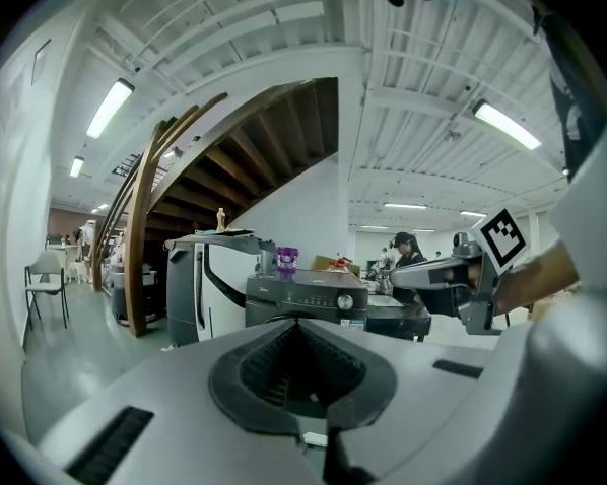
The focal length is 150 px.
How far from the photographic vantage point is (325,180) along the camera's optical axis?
2.177 metres

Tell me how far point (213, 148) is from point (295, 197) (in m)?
1.269

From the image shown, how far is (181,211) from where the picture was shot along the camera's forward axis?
4.931 ft

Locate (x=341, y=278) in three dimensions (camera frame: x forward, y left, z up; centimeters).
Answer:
(87.6, -22.4, -21.1)

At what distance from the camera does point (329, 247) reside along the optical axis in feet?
7.015

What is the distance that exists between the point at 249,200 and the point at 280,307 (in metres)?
1.958

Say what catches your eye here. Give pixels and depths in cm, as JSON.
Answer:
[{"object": "round knob", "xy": [347, 302], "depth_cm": 62.3}]

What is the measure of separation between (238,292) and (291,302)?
449mm

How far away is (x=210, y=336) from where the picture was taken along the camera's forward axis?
83.8 cm

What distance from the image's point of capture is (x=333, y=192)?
2.171 m

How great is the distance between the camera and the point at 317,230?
7.047 feet

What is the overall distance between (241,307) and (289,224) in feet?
4.750

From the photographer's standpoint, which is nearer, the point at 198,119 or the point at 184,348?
the point at 184,348

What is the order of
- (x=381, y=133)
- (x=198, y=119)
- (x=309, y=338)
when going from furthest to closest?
1. (x=381, y=133)
2. (x=198, y=119)
3. (x=309, y=338)

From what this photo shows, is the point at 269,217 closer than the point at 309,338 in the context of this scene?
No

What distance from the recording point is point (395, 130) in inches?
63.13

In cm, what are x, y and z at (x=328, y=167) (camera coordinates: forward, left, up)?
(218.2, -38.1, 112.5)

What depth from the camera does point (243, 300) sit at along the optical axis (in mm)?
925
